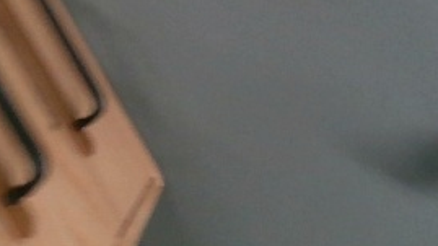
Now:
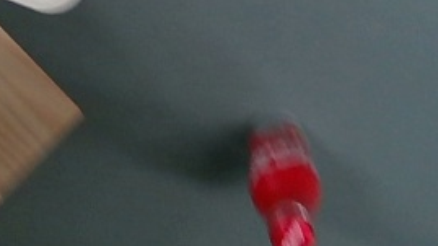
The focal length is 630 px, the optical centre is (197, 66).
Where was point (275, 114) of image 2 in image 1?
out of view
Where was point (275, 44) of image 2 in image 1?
out of view
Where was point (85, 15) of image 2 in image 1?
out of view
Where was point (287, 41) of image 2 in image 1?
out of view
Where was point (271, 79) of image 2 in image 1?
out of view
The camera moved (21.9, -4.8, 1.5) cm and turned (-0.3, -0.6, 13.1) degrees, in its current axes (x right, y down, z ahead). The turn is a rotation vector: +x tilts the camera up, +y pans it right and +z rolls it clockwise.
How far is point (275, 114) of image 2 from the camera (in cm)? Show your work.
In image 1: out of view, so can't triangulate
Estimated depth: about 56.8 cm
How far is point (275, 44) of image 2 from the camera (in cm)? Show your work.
In image 1: out of view, so can't triangulate
Estimated depth: about 55.5 cm
